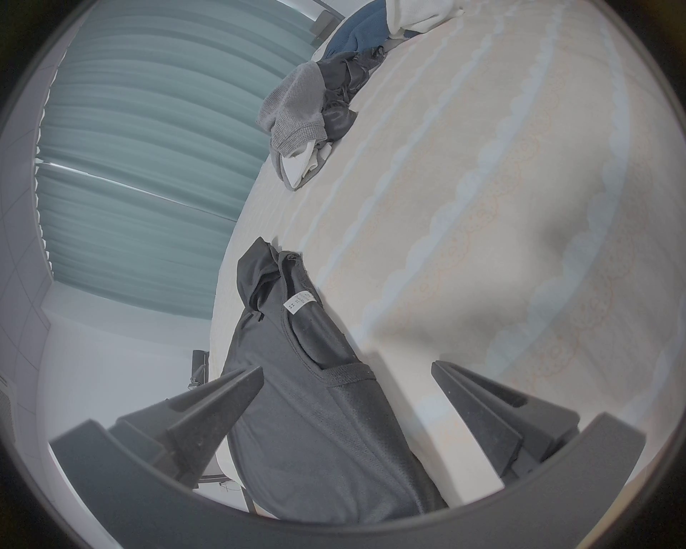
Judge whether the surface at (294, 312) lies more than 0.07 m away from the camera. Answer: yep
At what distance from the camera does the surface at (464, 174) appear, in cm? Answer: about 10.0 cm
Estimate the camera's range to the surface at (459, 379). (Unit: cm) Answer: about 6.5 cm
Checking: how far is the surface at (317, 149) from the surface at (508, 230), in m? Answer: about 0.272 m
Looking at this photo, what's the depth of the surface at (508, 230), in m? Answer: about 0.077 m
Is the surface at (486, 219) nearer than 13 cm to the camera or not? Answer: yep
